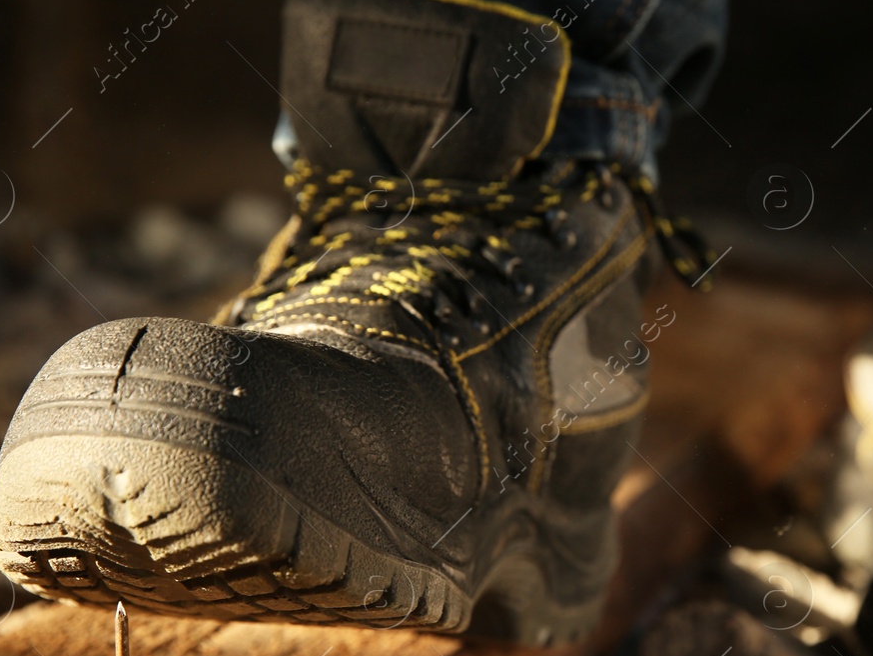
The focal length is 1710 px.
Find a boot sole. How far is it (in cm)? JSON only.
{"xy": [257, 550], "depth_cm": 42.7}
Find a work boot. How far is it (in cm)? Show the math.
Location: (372, 358)
Edge pixels: (151, 607), (568, 50)
Size in pixels = √((568 − 151)² + (607 − 50)²) = 696 px
True size ≈ 21.2 cm
Distance from the camera = focal length × true size ÷ size in pixels = 1710 × 21.2 ÷ 696 = 52.1 cm
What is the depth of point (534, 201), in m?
0.57
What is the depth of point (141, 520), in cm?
42.1
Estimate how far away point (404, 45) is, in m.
0.55
